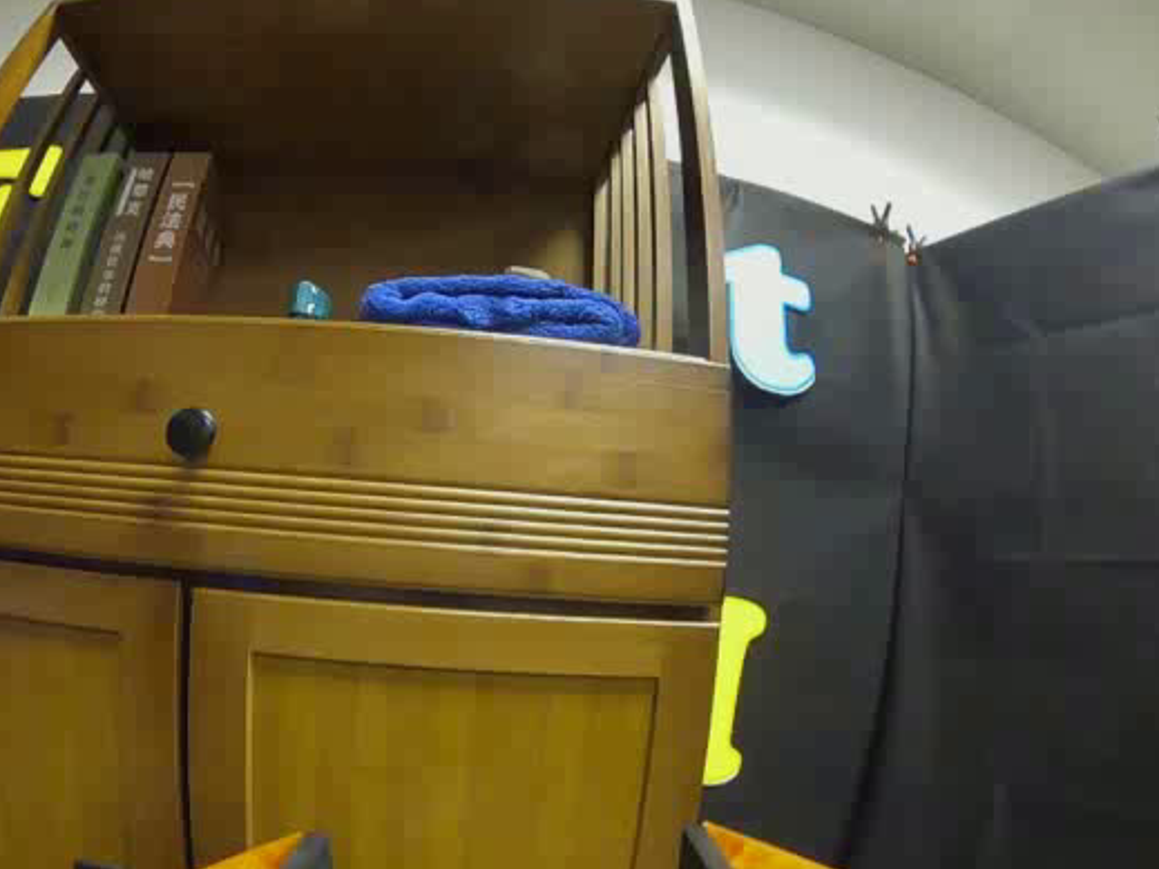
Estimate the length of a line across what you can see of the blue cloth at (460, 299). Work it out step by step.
Actual span ≈ 17.9 cm
Opposite edges: (366, 290), (635, 317)
Span in the image = √((635 - 366)² + (317 - 290)²) = 270 px
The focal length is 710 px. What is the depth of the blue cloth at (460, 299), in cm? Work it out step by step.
Distance = focal length · actual span / span in the image = 710 · 17.9 / 270 = 47.1 cm
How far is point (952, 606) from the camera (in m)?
0.938
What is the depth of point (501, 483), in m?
0.353
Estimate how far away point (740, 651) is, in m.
0.979
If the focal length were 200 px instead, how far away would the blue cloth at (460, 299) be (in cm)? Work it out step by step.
Distance = focal length · actual span / span in the image = 200 · 17.9 / 270 = 13.3 cm
